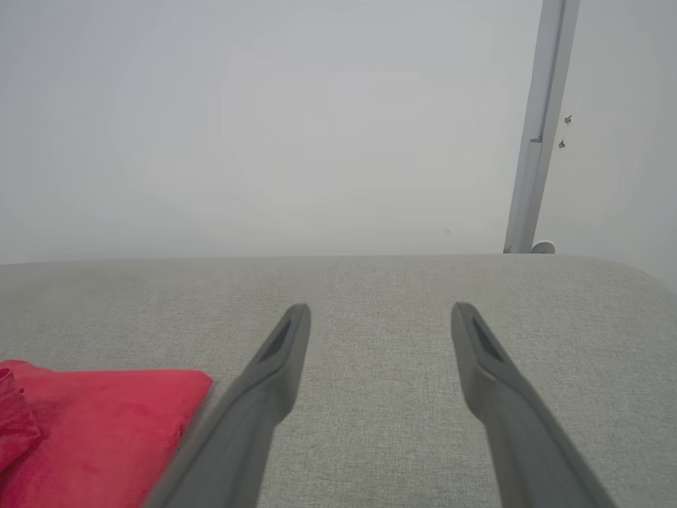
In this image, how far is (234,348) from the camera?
0.329 meters

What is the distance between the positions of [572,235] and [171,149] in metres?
0.733

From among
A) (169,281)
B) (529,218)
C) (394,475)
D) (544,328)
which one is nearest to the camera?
(394,475)

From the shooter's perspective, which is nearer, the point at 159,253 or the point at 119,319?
the point at 119,319

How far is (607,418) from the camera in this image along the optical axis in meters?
0.232

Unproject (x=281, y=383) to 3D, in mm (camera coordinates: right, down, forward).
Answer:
(-13, 30, 82)

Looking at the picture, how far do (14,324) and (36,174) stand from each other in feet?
1.204

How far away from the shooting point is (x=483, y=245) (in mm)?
613

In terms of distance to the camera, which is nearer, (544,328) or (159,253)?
(544,328)

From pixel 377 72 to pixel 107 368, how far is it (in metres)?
0.479

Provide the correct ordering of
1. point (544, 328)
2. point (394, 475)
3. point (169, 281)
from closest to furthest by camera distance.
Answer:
1. point (394, 475)
2. point (544, 328)
3. point (169, 281)

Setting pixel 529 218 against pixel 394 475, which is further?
pixel 529 218

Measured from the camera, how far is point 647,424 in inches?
8.86

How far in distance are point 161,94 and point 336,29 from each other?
28.3 centimetres

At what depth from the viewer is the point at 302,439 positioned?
0.812ft

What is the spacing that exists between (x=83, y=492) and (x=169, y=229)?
1.750ft

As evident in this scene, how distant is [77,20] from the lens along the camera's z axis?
50.5 centimetres

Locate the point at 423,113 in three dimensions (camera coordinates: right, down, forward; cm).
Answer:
(12.9, -21.3, 51.6)

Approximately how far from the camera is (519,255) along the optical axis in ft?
1.418

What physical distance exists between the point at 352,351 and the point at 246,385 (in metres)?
0.240

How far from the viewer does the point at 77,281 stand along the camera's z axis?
483mm

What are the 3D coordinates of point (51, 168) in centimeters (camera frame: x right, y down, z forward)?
(-49.7, -14.8, 64.1)

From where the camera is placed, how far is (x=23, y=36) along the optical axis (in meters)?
0.527
